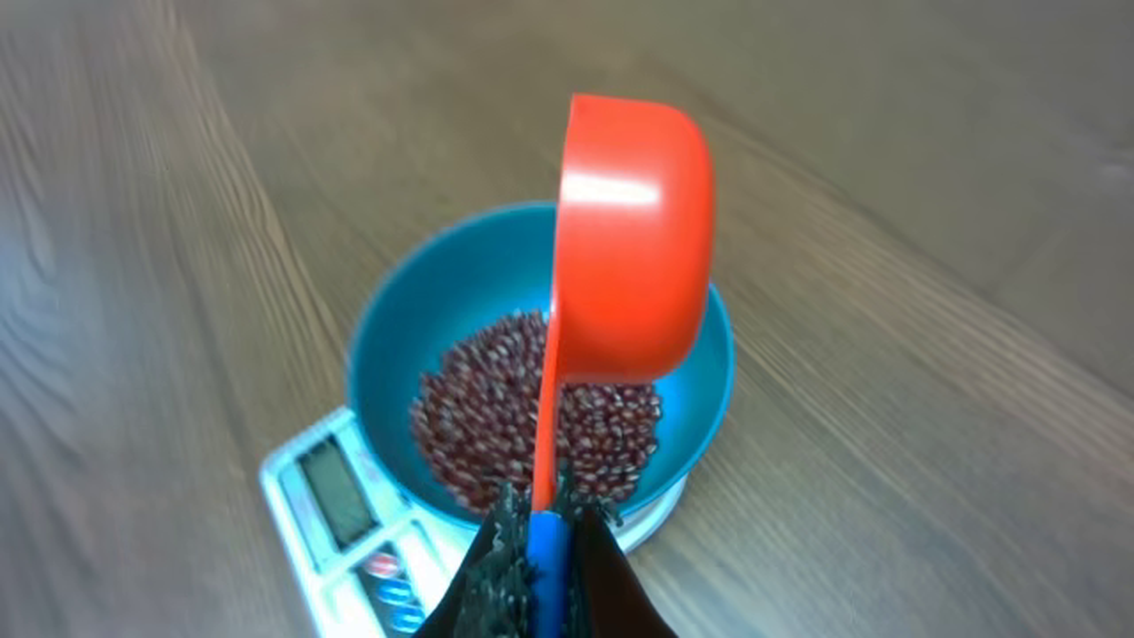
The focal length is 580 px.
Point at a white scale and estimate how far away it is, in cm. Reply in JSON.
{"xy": [376, 552], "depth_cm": 28.3}
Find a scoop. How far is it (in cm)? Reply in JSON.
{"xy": [635, 183], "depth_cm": 10.0}
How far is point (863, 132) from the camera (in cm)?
39.7
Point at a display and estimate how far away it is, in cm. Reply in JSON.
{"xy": [332, 481], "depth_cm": 30.6}
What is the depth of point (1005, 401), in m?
0.333
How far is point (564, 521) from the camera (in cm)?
7.8
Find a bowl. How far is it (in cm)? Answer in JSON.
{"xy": [473, 275], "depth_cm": 31.1}
